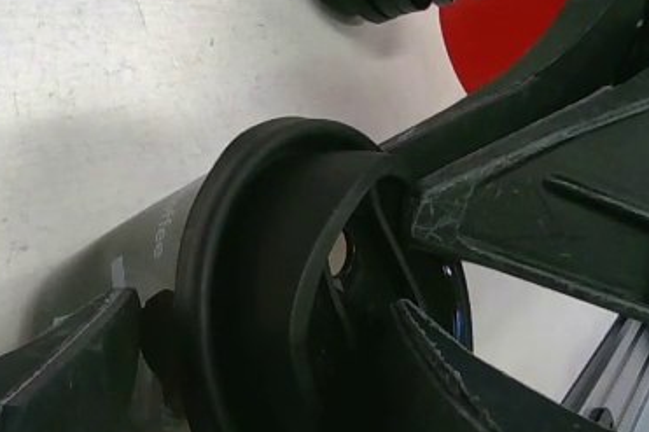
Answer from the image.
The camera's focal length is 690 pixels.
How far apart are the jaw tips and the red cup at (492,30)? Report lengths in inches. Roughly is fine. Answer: About 14 inches
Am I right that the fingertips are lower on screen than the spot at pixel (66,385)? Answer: No
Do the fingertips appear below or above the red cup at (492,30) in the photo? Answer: Below
